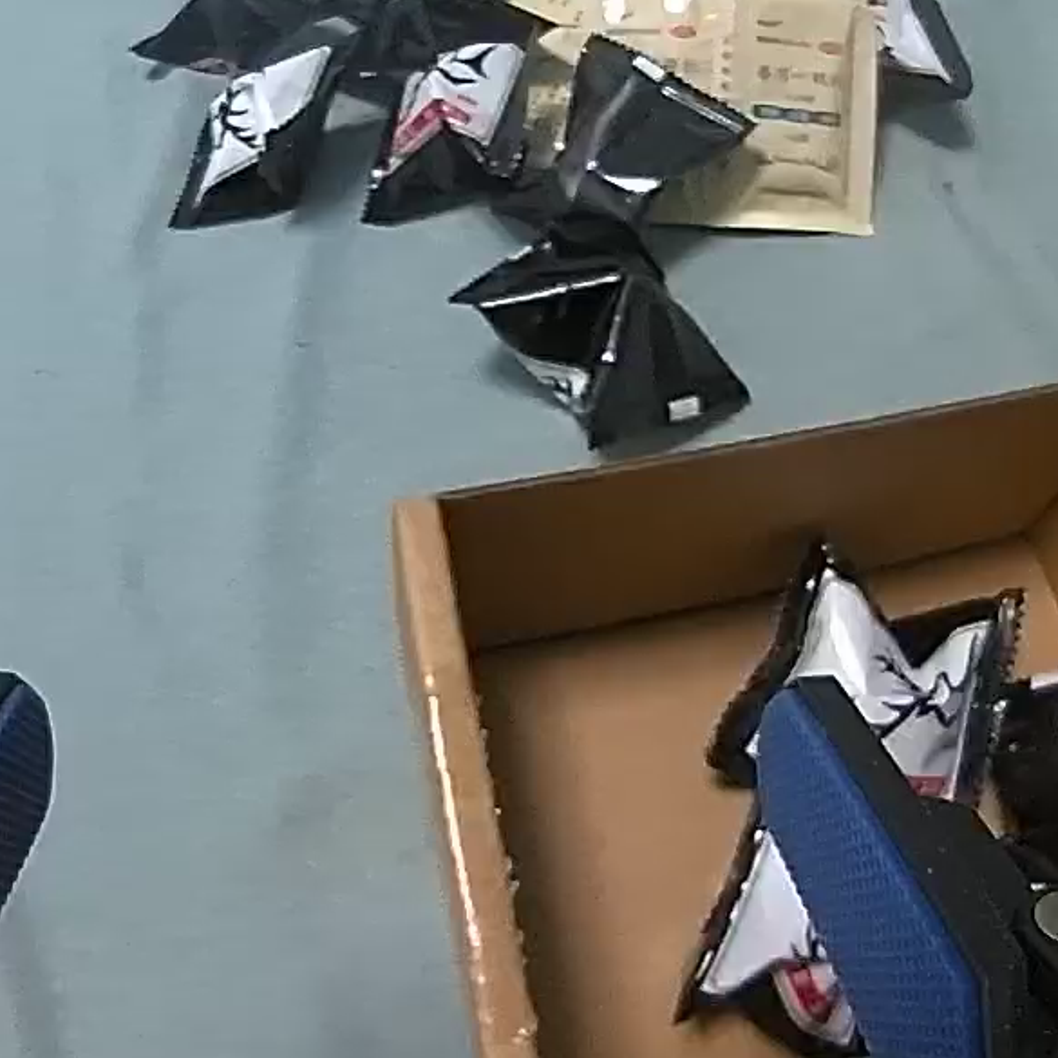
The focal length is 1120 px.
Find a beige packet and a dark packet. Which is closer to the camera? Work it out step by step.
Beige packet: at (778, 47), depth ≈ 30.4 cm
Dark packet: at (586, 317), depth ≈ 27.0 cm
Compare the depths: 27.0 < 30.4
Closer to the camera: dark packet
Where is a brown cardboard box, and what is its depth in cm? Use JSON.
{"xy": [586, 619], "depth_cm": 23.7}
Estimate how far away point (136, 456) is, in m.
0.285
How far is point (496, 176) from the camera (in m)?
0.311
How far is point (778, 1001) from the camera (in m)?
0.182
